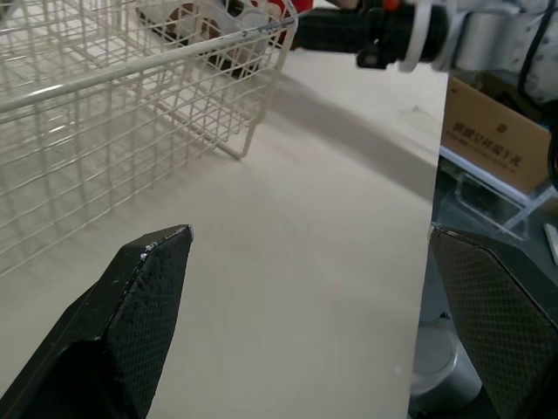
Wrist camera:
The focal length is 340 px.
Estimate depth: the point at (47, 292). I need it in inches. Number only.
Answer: 6.3
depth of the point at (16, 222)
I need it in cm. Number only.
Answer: 17.7
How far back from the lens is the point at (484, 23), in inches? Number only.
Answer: 11.2
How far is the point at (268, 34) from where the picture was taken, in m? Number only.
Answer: 0.195
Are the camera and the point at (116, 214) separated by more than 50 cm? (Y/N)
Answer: N
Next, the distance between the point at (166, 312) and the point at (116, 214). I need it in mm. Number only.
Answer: 141
